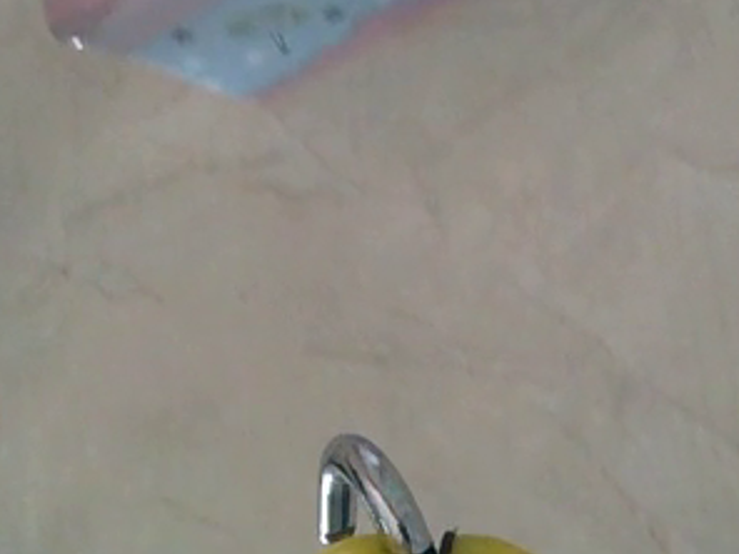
Under 6 in from the camera, the spot at <33, 310>? Nope.
How far does the spot at <148, 475> sit from the spot at <553, 8>? Reply in plain English. It's about 7.8 in.
Could you estimate how far the spot at <553, 8> is from the camera? Reply in plain English. Looks like 10.4 in.
Determine the distance from the spot at <700, 303> to the spot at <33, 310>. Reply in plain English. Roughly 9.8 in in a straight line.
